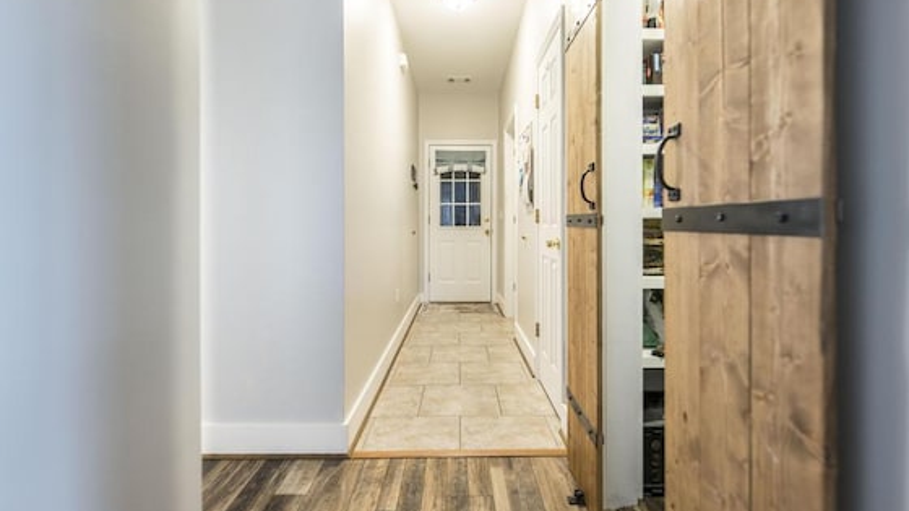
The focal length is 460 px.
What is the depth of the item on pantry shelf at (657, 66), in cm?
187.4
